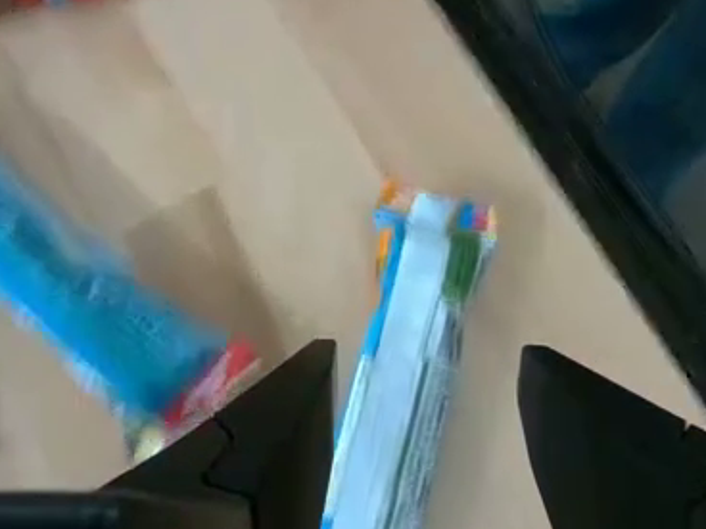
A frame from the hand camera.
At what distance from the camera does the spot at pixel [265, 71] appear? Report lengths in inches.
Roughly 8.8 in.
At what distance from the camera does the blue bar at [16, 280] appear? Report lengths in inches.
Roughly 7.0 in.
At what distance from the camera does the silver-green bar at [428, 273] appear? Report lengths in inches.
Roughly 7.5 in.
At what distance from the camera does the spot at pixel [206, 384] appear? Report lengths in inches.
Roughly 7.2 in.
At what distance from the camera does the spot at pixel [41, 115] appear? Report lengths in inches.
Roughly 8.5 in.
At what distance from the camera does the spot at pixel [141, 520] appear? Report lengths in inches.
Roughly 1.4 in.
